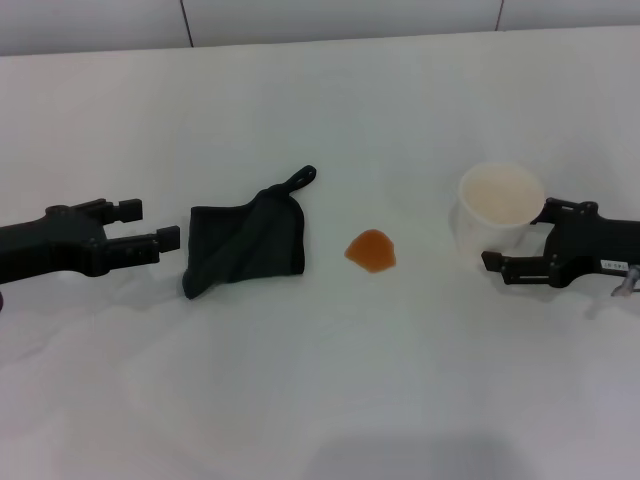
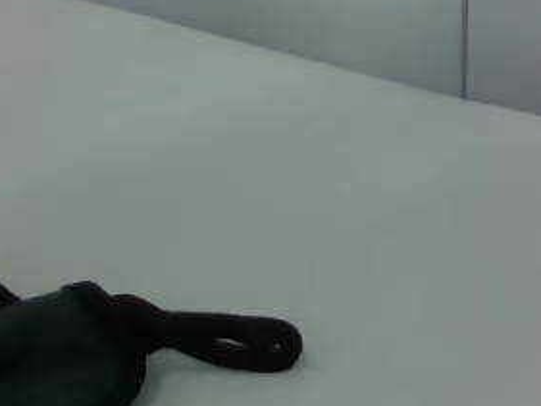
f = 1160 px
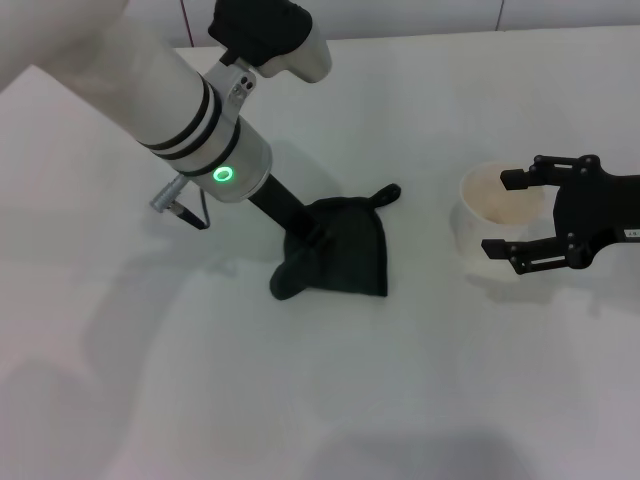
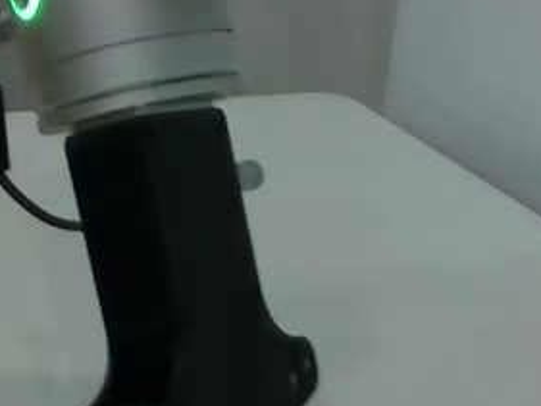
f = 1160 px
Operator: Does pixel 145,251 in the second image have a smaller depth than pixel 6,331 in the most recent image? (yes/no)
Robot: yes
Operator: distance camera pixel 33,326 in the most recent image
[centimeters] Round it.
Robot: 53 cm
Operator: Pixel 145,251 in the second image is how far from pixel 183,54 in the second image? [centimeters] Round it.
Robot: 25 cm
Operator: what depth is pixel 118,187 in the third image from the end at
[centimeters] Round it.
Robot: 51 cm
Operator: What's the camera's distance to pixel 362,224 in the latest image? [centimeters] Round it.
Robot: 68 cm
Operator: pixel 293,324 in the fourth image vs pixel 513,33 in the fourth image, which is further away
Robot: pixel 513,33 in the fourth image
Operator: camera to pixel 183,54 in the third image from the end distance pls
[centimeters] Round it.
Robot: 68 cm
